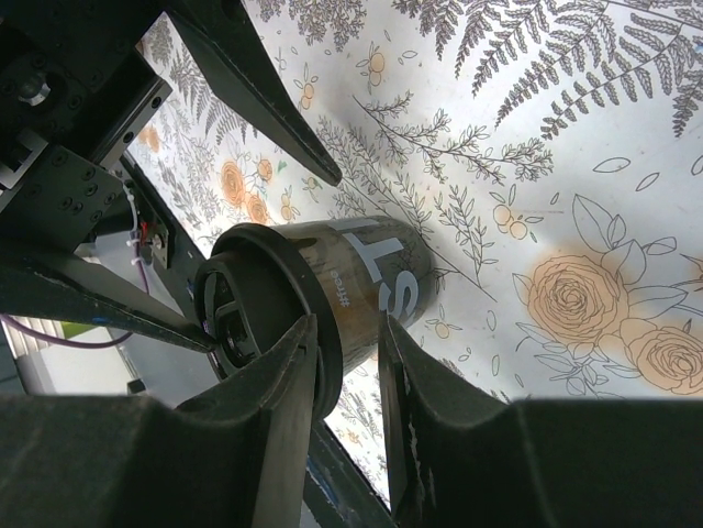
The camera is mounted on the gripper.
[INFO] more distant of pixel column 165, row 228 / pixel column 456, row 306: Pixel column 165, row 228.
[INFO] pixel column 590, row 37 → pixel column 456, row 306 length: 13.3 centimetres.
[INFO] pixel column 590, row 37 camera range: 15.5 centimetres.
